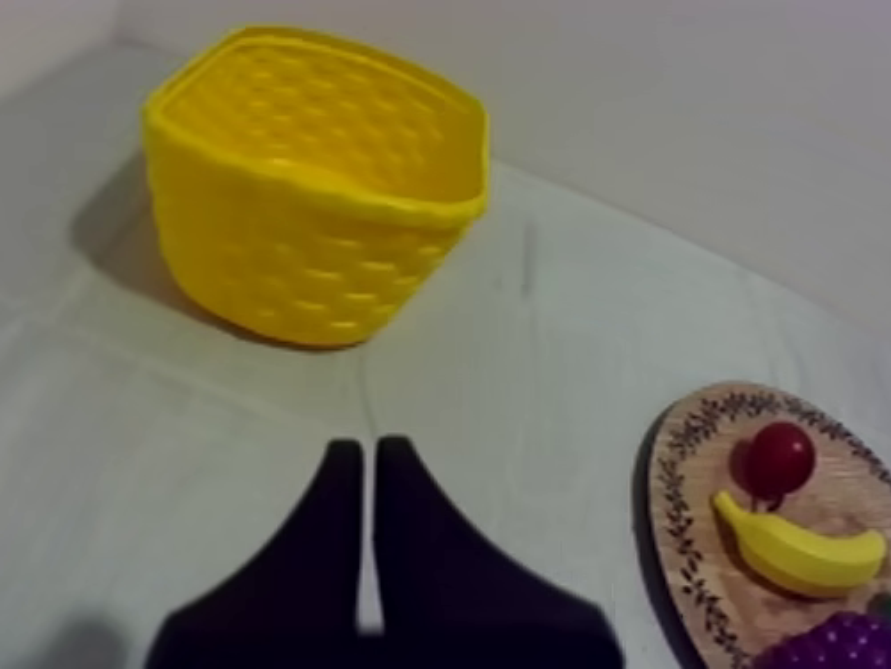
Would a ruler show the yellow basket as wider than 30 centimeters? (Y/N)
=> N
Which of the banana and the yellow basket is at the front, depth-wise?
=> the banana
